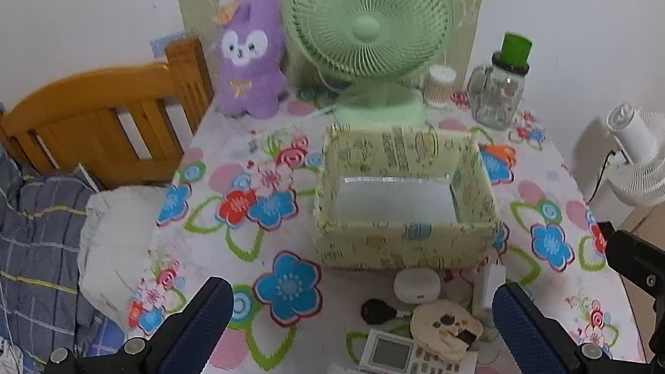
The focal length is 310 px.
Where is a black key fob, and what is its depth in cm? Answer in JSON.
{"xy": [376, 311], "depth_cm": 33.6}
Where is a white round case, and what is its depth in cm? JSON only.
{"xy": [417, 286], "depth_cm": 33.7}
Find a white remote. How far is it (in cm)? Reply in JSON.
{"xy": [408, 359], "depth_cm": 28.7}
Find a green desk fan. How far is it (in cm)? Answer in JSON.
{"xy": [372, 33], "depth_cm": 34.9}
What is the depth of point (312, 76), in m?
0.62
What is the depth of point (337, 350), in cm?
30.8
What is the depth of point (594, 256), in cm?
38.5
